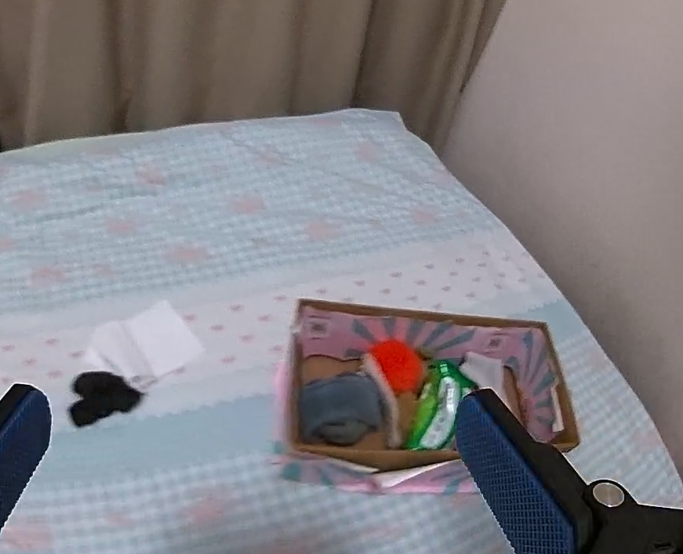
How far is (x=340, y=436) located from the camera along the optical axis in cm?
47.8

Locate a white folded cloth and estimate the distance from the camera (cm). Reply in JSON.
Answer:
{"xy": [149, 350], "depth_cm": 55.5}

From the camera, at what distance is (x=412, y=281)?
729 mm

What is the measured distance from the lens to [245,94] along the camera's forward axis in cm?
95.4

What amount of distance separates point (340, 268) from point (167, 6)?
56.3cm

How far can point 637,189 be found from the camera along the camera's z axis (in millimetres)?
744

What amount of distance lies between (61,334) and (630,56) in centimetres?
99.3

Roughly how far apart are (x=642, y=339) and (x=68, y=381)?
0.930 m

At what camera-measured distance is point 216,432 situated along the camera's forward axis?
20.12 inches

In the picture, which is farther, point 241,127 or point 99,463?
point 241,127

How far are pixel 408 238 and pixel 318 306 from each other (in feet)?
1.006

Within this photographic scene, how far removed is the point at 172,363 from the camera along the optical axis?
55.2 cm

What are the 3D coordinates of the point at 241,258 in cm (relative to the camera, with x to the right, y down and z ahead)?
(-14.3, -2.7, 68.9)

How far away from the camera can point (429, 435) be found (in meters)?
0.487

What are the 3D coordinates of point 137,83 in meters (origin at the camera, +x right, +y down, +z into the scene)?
(-0.401, -0.394, 0.862)

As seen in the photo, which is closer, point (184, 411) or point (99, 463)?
point (99, 463)

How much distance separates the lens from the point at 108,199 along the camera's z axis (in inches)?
27.48

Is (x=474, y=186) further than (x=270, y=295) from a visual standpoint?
Yes
